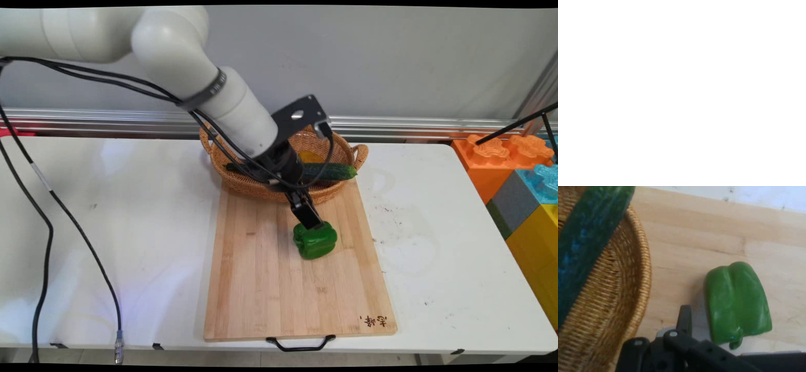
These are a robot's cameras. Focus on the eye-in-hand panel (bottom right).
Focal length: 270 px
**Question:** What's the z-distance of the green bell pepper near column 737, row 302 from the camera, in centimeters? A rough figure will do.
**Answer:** About 26 cm.

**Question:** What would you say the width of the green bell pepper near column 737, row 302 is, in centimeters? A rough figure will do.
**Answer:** About 6 cm.

